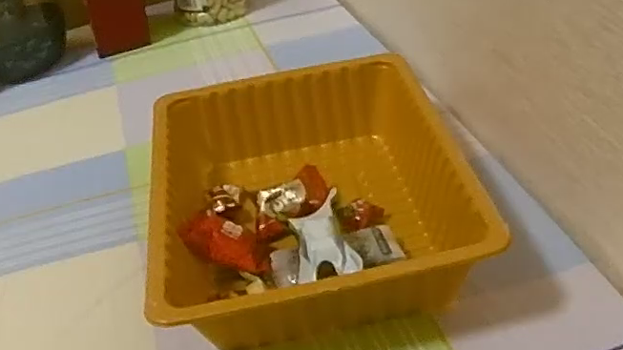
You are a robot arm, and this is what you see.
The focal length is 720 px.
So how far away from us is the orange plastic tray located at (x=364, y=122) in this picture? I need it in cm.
61.0

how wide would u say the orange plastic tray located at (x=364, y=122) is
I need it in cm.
21.1

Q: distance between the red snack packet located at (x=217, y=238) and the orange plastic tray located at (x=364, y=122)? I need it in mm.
195

